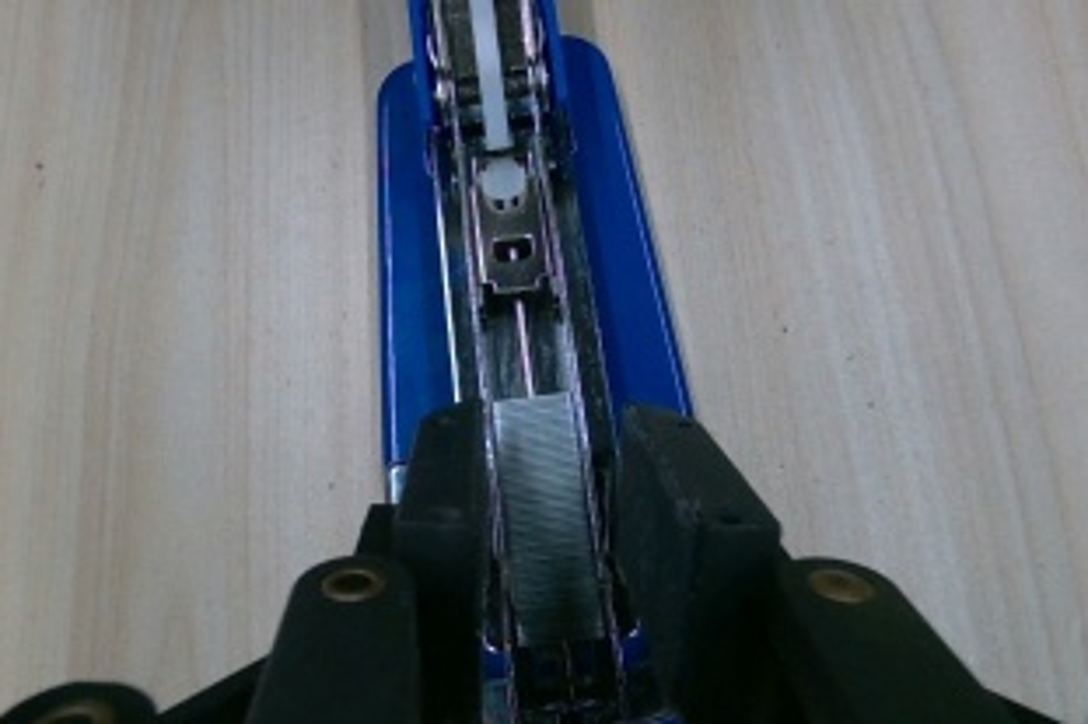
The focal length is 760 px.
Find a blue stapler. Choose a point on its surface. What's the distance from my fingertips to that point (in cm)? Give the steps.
Where the fingertips would meet: at (548, 463), depth: about 11.2 cm
Blue stapler: at (530, 330), depth: about 12.6 cm
Ahead = object depth - fingertip depth = 12.6 - 11.2 = 1.4 cm
Right of the fingertips: about -0.2 cm
Down from the fingertips: about -2.1 cm
Distance = sqrt(ahead^2 + right^2 + down^2) = sqrt(1.4^2 + (-0.2)^2 + (-2.1)^2) = 2.5 cm
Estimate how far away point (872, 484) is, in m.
0.139
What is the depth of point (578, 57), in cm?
15.2
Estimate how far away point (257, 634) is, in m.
0.144
